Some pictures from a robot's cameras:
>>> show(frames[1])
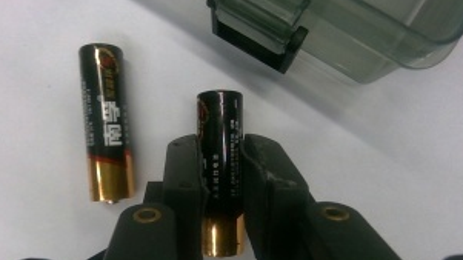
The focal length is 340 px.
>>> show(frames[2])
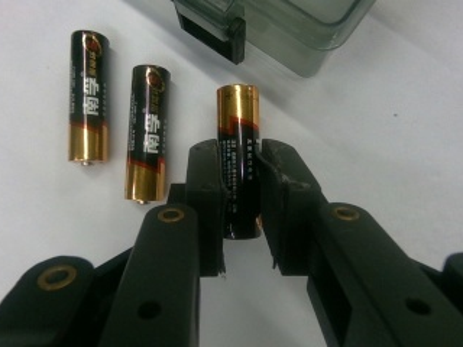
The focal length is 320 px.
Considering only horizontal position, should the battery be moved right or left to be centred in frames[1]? right
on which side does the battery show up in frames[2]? left
